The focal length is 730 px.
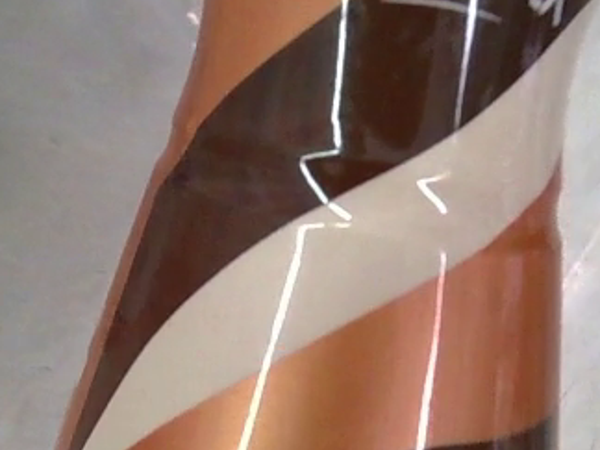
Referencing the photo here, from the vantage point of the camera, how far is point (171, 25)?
0.744ft

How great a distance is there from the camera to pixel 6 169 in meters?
0.227

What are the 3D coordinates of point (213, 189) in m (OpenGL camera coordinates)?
(-0.007, 0.003, -0.062)

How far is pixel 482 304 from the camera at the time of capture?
0.198ft

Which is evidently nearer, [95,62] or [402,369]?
[402,369]

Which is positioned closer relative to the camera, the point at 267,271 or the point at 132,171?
the point at 267,271

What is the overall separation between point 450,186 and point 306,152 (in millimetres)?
12

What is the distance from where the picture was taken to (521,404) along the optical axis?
6.2 cm

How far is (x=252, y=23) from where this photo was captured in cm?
6.4

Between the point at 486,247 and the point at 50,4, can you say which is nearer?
the point at 486,247

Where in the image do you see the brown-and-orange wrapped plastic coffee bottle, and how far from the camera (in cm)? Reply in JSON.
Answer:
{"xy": [341, 312], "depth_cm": 5.8}

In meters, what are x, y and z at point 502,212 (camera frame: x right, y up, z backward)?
(0.017, 0.001, -0.062)

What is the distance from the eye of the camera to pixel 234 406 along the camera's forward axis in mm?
58

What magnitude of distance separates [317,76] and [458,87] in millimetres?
12

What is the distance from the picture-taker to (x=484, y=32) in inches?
2.46

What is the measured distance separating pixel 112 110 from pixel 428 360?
0.188 m

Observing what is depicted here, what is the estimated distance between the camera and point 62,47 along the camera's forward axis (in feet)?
0.739

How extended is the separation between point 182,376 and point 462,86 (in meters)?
0.033
